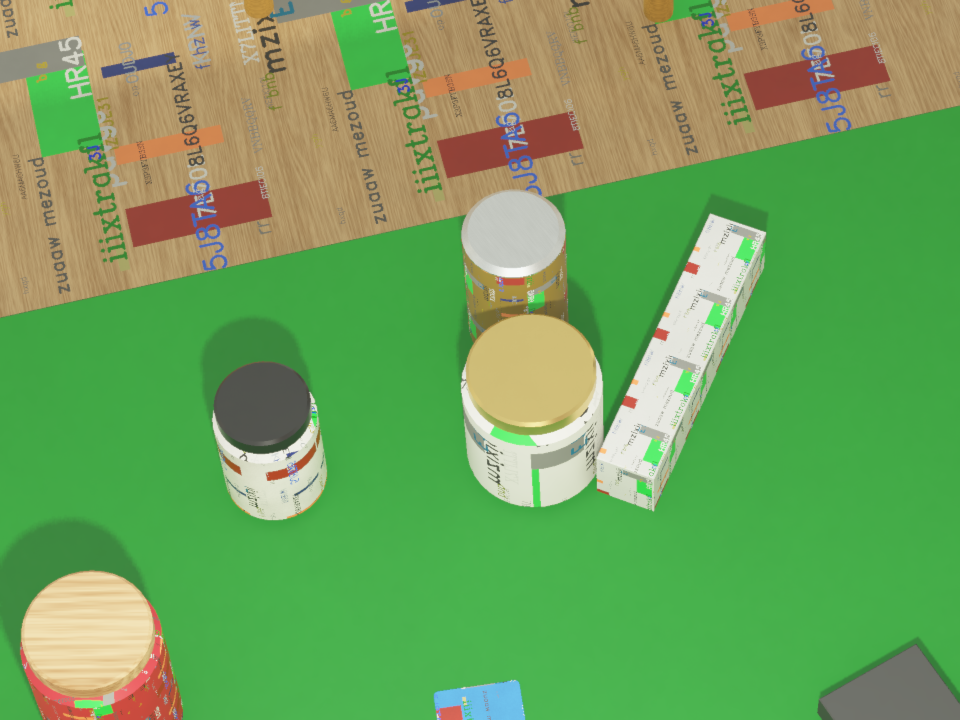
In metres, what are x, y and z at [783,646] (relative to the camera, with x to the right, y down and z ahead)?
(0.190, 0.180, 2.085)

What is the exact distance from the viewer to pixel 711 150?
3064 mm

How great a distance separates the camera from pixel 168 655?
6.595 feet

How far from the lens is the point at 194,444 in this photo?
2175 mm

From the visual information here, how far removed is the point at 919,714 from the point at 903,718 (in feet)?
0.03

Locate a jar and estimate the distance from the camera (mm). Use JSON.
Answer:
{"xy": [98, 652], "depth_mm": 1956}

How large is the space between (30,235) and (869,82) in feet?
2.59

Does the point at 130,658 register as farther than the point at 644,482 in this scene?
No

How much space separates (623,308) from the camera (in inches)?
87.17

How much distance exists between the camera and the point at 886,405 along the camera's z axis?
2.17 m

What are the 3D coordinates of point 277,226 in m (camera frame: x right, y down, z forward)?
(-0.185, -0.122, 3.041)

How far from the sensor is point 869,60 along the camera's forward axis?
3107 mm

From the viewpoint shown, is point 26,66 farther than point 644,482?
Yes

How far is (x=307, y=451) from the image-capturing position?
2086mm

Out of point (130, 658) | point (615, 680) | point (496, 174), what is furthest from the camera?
point (496, 174)

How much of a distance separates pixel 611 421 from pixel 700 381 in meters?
0.07

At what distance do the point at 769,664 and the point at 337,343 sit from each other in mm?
366

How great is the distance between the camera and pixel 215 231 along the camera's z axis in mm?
3041
